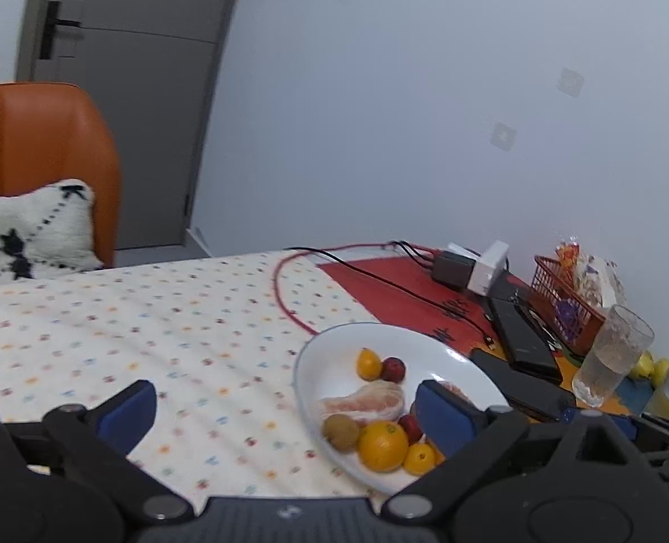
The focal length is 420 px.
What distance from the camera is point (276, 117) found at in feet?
4.632

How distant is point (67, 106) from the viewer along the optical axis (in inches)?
25.58

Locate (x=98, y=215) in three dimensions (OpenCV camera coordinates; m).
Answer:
(-0.446, -0.112, 0.705)

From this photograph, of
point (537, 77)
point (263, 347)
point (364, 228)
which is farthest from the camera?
point (364, 228)

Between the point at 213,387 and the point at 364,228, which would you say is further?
the point at 364,228

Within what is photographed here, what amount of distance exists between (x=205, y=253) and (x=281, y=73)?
3.007 ft

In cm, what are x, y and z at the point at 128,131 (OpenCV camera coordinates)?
(-86.2, -61.0, 156.1)

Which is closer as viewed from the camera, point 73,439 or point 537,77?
point 73,439

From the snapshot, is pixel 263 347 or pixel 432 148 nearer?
pixel 263 347

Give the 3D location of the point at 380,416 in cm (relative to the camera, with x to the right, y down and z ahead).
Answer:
(3.9, 11.5, 32.1)

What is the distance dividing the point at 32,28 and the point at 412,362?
167.2 centimetres

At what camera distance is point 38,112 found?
0.615 meters

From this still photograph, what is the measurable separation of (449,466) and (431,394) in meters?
0.059

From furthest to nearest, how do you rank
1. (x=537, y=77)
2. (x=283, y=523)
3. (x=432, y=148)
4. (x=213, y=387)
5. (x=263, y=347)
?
(x=432, y=148)
(x=537, y=77)
(x=263, y=347)
(x=213, y=387)
(x=283, y=523)

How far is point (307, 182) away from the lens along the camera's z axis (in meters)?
1.336

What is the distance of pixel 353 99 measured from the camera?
3.767 ft

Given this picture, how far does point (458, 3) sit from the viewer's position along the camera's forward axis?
847 millimetres

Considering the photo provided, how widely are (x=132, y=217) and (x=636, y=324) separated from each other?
190.8 cm

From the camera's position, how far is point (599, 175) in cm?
69.5

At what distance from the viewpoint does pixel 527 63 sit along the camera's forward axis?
2.501 ft

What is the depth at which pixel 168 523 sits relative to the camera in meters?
0.053

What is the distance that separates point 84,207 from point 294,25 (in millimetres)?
1025

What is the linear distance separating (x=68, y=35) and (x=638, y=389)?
1.977 meters
